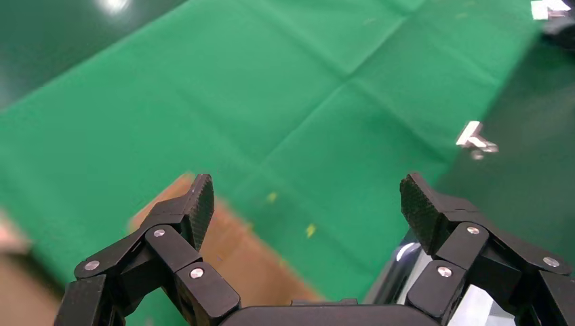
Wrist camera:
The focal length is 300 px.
So how far away from us is the spot at (x=1, y=215) in this picture?

11.8 in.

Work out how far the spot at (x=1, y=157) is from the spot at (x=1, y=215).

2.6 in.

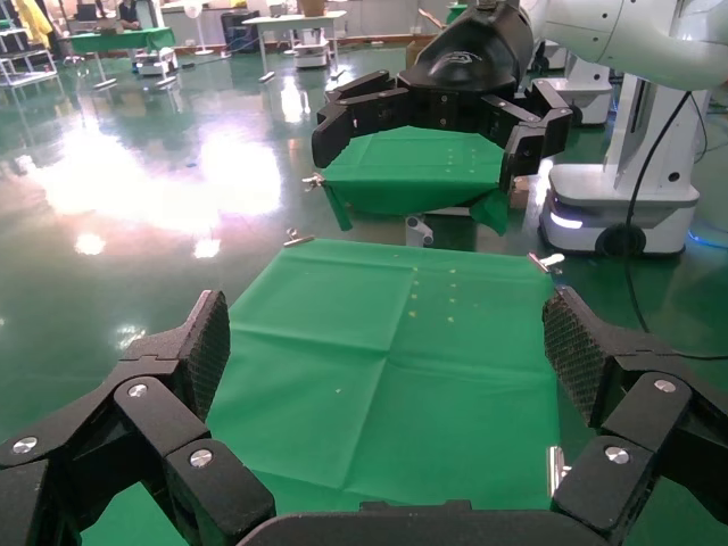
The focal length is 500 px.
So how far away from us is the spot at (x=681, y=249) in this picture?

90.8 in.

Work out how far the spot at (x=693, y=303) is from the spot at (x=668, y=279).

6.8 in.

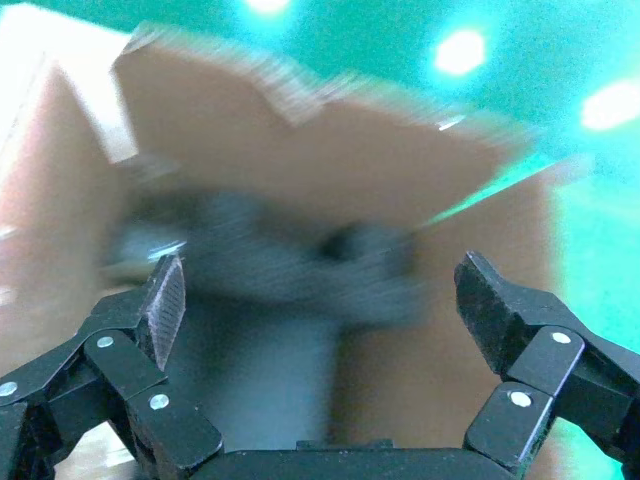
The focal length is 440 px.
So how far away from us is the spot at (x=555, y=390) in this picture?

3.6 in.

Work out how far the spot at (x=255, y=128) is from the spot at (x=342, y=33).

11.4 in.

